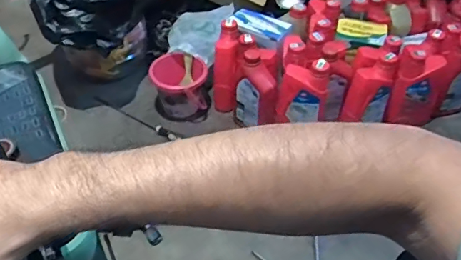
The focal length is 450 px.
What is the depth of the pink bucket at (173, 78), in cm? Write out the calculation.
Edge pixels: (178, 51), (178, 119)
True span ≈ 18.4 cm
Span in the image = 119 − 51 = 68 px
Distance from the camera = focal length × true span / span in the image = 450 × 18.4 / 68 = 121.8 cm
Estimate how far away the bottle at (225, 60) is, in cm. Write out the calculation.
Edge pixels: (228, 19), (225, 112)
True span ≈ 24.5 cm
Span in the image = √((228 − 225)² + (112 − 19)²) = 93 px
Distance from the camera = focal length × true span / span in the image = 450 × 24.5 / 93 = 118.5 cm
